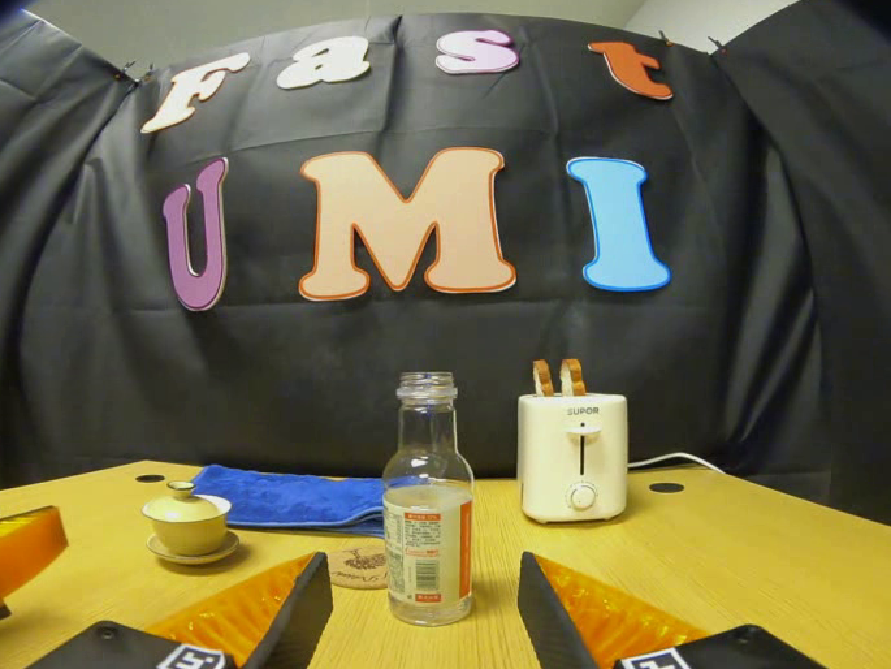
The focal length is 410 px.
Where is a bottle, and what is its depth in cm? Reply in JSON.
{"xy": [427, 471], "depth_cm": 26.5}
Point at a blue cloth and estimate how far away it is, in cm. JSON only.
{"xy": [282, 501], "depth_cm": 48.2}
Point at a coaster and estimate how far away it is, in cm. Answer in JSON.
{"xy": [358, 562], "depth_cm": 36.6}
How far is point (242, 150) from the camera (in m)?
0.710
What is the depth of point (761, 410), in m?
0.638
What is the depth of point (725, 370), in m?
0.657
